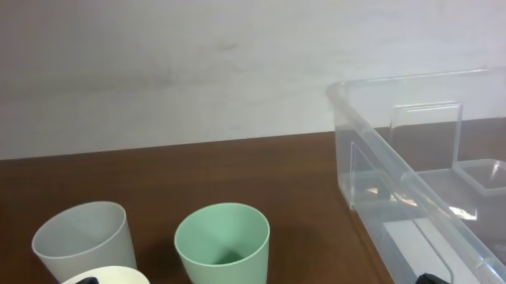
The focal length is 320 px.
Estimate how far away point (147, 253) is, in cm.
37.0
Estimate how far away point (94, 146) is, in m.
0.630
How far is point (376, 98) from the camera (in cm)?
41.2
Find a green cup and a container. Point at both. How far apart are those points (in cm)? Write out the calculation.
Green cup: pixel (222, 234), depth ~ 30.5 cm
Container: pixel (457, 139), depth ~ 44.0 cm
Gap in the image plane ~ 32.5 cm
Depth gap = 44.0 - 30.5 = 13.5 cm
Total distance = sqrt(gap in the image plane**2 + depth gap**2) = sqrt(32.5**2 + 13.5**2) = 35.2 cm
